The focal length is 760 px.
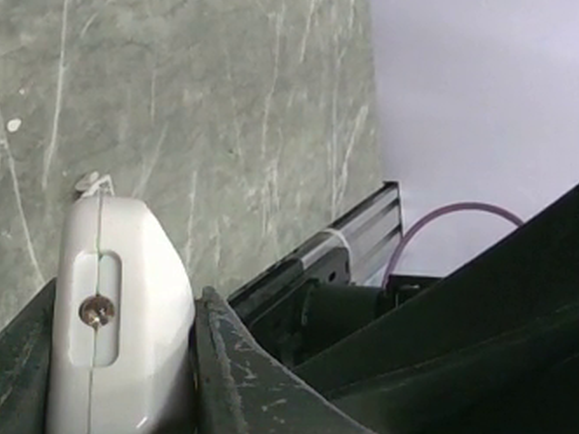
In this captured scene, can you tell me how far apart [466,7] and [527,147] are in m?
0.146

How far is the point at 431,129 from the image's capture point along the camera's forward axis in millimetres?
795

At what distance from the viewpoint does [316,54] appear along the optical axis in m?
0.624

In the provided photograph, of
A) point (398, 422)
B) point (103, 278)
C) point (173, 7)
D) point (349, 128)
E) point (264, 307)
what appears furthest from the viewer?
point (349, 128)

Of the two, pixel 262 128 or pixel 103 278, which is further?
pixel 262 128

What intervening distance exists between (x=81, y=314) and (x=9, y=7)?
0.239 meters

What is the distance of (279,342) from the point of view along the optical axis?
0.531m

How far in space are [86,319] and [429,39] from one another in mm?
715

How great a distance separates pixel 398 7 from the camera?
77.6 cm

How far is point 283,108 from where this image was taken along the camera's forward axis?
0.565 meters

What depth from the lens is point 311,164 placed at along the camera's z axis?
0.615 metres

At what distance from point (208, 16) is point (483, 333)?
348mm

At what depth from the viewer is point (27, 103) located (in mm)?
312

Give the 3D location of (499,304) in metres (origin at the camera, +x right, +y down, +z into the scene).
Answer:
(0.040, 0.017, 0.156)

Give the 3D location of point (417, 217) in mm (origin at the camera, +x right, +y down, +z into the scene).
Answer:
(130, 0, 825)

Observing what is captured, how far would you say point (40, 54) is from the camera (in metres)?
0.320

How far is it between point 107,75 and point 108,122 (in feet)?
0.077

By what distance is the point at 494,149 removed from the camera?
2.550 ft

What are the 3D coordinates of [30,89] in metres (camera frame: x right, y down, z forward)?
(-0.113, -0.055, 0.313)

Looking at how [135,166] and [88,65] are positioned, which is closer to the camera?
[88,65]

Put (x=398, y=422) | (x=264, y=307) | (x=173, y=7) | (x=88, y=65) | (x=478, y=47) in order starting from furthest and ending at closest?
(x=478, y=47) > (x=264, y=307) > (x=173, y=7) > (x=88, y=65) > (x=398, y=422)

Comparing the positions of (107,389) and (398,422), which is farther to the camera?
(398,422)

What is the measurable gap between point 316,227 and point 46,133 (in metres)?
0.333
